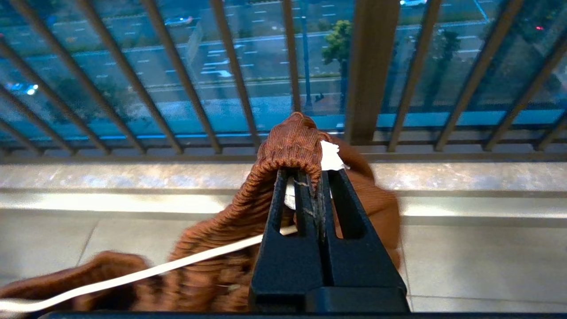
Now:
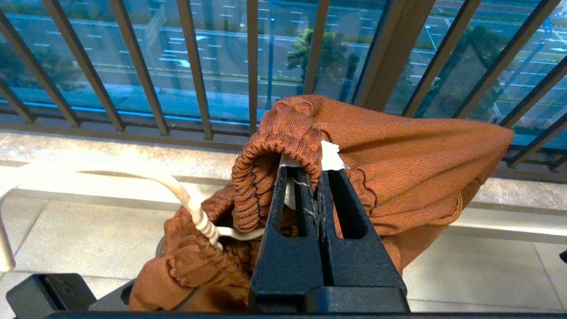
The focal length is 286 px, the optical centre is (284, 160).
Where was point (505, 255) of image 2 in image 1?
[550, 246]
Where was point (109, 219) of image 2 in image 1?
[147, 232]
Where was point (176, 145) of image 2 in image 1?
[192, 162]
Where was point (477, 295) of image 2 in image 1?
[517, 291]
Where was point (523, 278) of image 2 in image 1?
out of view
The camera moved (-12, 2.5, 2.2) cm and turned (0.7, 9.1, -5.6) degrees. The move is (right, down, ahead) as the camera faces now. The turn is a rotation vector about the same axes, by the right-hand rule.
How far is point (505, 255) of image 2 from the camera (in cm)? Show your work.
Match in image 1: (550, 246)
Lens distortion: small
Without the rotation = (550, 246) rotated by (-0.7, -9.1, 5.6) degrees = (468, 260)
Parallax in x = 468 − 505 = -37 px
Pixels from centre = 468 − 284 = 184 px
Depth = (focal length × move right − pixels from centre × move ahead) / parallax = (286 × (-12) − 184 × 2.2) / (-37) = (-3432 − 404.8) / (-37) = -3836.8 / (-37) = 103.7 cm
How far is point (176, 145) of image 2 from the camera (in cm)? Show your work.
Match in image 1: (192, 162)
Lens distortion: small
Without the rotation = (192, 162) rotated by (-0.7, -9.1, 5.6) degrees = (139, 154)
Parallax in x = 139 − 176 = -37 px
Pixels from centre = 139 − 284 = -145 px
Depth = (focal length × move right − pixels from centre × move ahead) / parallax = (286 × (-12) − (-145) × 2.2) / (-37) = (-3432 − (-319)) / (-37) = -3113 / (-37) = 84.1 cm
